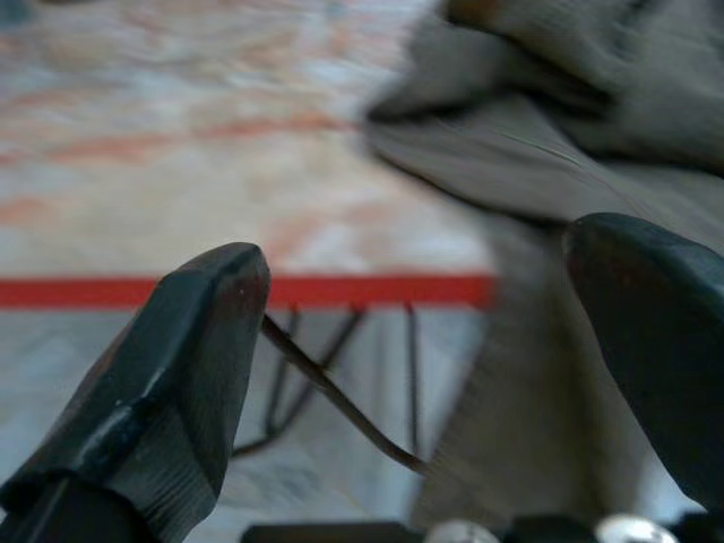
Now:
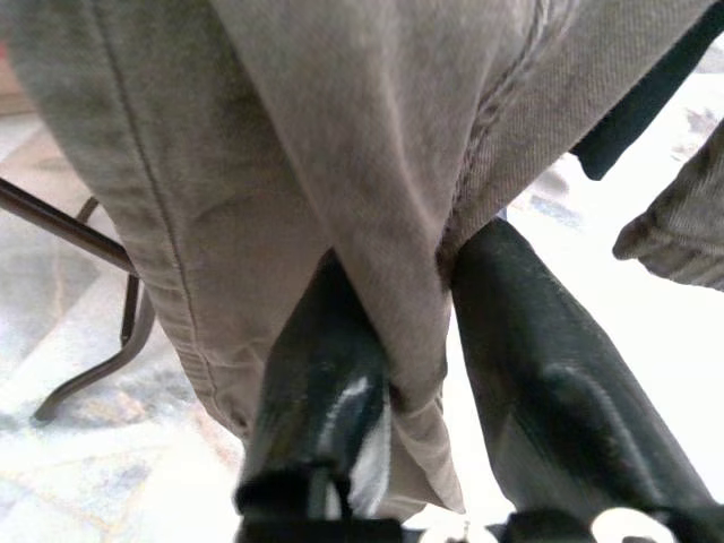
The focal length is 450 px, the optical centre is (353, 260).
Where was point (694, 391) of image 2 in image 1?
out of view
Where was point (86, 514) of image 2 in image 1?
out of view
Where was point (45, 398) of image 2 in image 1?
hidden
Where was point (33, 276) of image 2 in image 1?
hidden
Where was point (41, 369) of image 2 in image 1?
hidden
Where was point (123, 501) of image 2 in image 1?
out of view
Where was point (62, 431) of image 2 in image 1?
hidden
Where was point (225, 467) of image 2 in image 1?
out of view
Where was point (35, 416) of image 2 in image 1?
hidden
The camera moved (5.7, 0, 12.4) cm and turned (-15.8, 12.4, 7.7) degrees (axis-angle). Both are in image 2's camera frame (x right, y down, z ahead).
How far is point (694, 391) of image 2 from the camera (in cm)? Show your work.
Match in image 1: out of view, so can't triangulate
Depth by eye ≈ 75.5 cm
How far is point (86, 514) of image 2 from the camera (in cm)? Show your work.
Match in image 1: out of view, so can't triangulate
Depth by eye ≈ 63.6 cm
